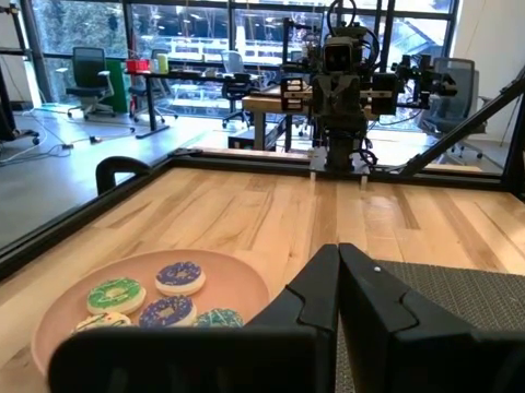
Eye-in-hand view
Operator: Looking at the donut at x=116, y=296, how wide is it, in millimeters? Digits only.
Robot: 49
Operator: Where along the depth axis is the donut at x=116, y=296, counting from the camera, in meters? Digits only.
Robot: 0.331
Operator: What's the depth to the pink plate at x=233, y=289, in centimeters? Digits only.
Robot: 36.7
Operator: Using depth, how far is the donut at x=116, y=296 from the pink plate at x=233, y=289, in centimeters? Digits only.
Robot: 10.9
